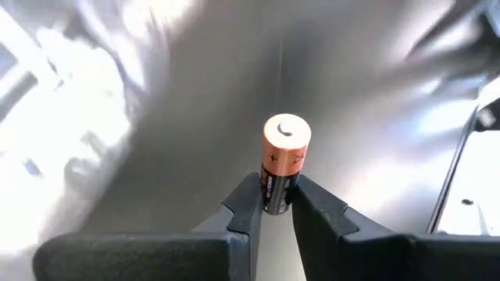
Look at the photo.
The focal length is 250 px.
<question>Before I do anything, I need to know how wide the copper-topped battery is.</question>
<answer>1.3 cm</answer>
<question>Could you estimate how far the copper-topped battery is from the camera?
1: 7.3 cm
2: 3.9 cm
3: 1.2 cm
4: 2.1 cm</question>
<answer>1</answer>
